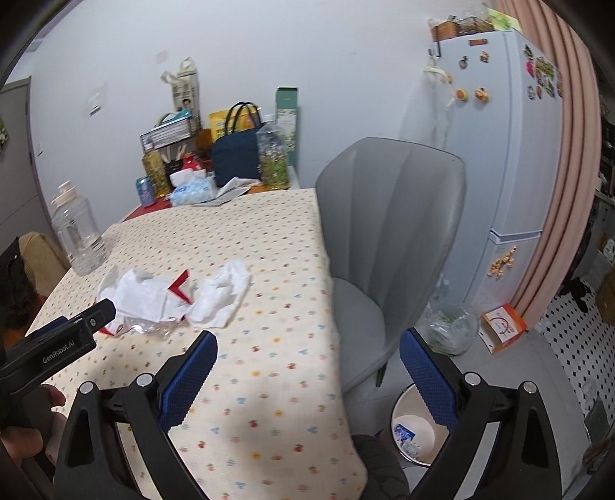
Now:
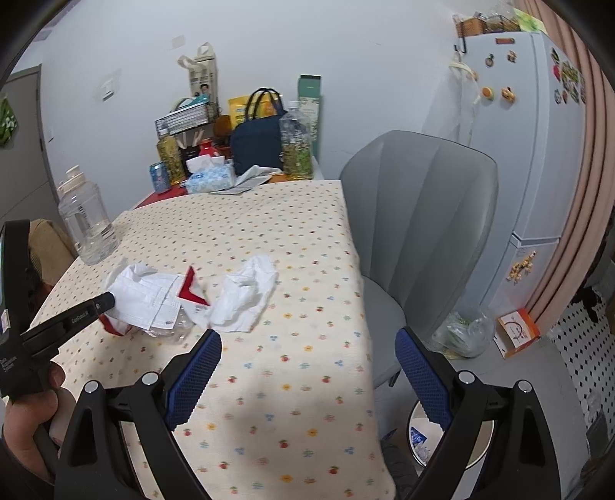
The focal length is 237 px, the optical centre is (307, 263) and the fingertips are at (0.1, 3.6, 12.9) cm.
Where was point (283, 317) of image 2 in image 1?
[255, 314]
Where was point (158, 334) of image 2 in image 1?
[146, 331]
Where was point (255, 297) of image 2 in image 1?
[230, 297]
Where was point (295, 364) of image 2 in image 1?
[264, 354]
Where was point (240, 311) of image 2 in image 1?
[217, 309]
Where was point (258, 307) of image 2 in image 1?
[232, 305]
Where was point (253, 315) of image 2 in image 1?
[228, 313]
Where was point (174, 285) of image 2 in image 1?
[162, 289]
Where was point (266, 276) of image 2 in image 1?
[241, 279]
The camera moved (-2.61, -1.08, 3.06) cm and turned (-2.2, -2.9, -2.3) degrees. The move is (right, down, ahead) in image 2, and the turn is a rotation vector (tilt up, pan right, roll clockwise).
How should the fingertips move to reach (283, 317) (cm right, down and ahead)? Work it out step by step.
Match in image 1: (255, 314)
Lens distortion: too large to triangulate
Depth ≈ 26.3 cm
Right of the camera ≈ -2.7 cm
Down from the camera ≈ 6.2 cm
Offset = (right, down, depth) - fingertips = (-2.7, 6.2, 26.3) - (0.1, 3.6, 12.9) = (-2.8, 2.6, 13.4) cm
Would the fingertips close on that exact spot? no
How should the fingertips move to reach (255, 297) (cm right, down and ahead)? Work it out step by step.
Match in image 1: (230, 297)
Lens distortion: too large to triangulate
Depth ≈ 26.9 cm
Right of the camera ≈ -6.0 cm
Down from the camera ≈ 4.0 cm
Offset = (right, down, depth) - fingertips = (-6.0, 4.0, 26.9) - (0.1, 3.6, 12.9) = (-6.1, 0.4, 14.0) cm
Would the fingertips close on that exact spot? no
